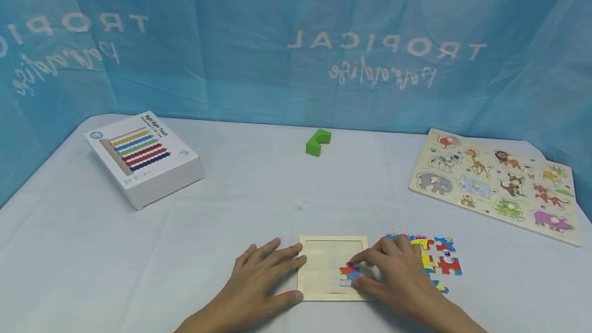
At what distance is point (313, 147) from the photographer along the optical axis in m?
0.676

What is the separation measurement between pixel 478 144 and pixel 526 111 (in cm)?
12.7

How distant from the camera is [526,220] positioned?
56.8cm

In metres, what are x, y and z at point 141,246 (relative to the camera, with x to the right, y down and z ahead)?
(-0.224, 0.129, 0.518)

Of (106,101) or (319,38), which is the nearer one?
(319,38)

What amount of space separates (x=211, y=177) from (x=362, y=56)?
0.387m

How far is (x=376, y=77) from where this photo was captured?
66.8 cm

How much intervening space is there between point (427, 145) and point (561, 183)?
0.888 feet

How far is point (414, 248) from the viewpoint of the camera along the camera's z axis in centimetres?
47.6

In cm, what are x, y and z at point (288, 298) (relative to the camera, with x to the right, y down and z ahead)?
(-0.9, 19.2, 45.3)

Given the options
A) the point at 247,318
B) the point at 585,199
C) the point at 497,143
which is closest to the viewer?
the point at 247,318

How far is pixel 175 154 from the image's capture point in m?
0.589

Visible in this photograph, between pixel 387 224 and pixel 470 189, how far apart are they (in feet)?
0.637

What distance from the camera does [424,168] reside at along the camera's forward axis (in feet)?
2.152

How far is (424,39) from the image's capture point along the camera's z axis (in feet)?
1.946

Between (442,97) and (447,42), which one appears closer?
(447,42)

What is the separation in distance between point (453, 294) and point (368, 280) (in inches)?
5.28

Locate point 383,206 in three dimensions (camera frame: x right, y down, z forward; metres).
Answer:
(0.157, 0.079, 0.591)

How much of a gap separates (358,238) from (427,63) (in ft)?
1.289

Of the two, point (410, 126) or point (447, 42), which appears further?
point (410, 126)

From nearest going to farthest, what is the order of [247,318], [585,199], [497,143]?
[247,318]
[585,199]
[497,143]

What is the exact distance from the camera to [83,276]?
0.481m

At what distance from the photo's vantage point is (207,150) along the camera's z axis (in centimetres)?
67.8
